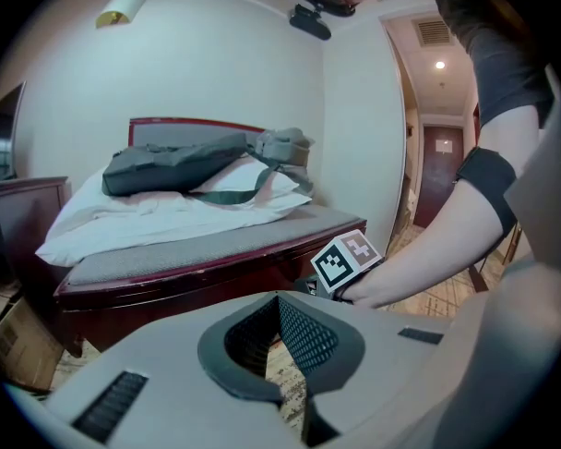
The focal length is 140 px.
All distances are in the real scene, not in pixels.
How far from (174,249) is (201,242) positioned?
0.054 meters

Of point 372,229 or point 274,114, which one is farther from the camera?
point 372,229

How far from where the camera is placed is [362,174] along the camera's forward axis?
0.934m

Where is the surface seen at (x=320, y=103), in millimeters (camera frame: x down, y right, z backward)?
(-1048, 361, -966)

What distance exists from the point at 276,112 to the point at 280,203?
767mm

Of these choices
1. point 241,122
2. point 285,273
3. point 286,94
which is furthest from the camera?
point 286,94

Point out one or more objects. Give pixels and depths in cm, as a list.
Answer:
- bed (196, 255): 22.3 cm

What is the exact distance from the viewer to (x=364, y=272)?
19.0 centimetres

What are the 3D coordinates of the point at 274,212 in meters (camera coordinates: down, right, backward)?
(-0.036, -0.017, -0.400)

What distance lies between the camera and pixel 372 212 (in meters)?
0.931

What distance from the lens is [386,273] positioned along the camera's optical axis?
170 mm

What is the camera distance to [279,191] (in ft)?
1.360

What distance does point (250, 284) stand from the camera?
0.867 feet

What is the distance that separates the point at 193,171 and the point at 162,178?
0.086 meters

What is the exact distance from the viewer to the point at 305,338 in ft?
0.229

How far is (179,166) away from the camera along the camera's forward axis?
0.296 meters

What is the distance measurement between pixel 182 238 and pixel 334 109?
55.13 inches

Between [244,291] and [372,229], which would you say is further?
[372,229]
